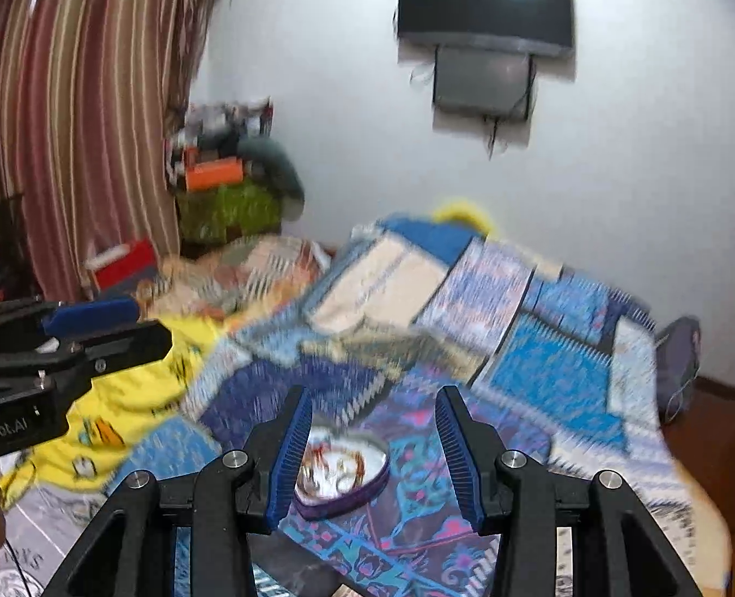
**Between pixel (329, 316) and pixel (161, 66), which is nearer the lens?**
pixel (329, 316)

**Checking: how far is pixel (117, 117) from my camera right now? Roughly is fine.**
4 ft

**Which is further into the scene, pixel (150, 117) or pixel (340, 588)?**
pixel (150, 117)

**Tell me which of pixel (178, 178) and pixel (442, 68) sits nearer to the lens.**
pixel (442, 68)

